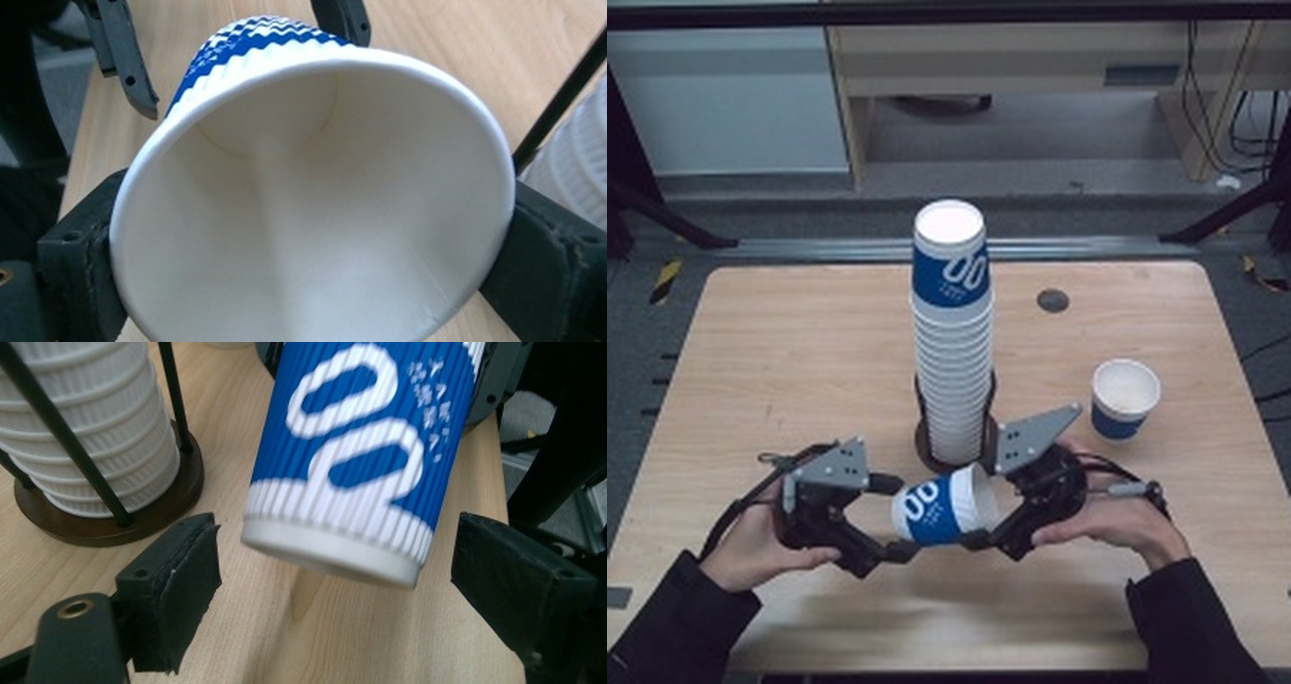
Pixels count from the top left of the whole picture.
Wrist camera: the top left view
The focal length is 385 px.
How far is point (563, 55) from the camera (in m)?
0.261
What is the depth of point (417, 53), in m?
0.274
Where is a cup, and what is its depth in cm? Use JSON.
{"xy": [313, 213], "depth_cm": 10.2}
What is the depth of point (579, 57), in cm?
25.9
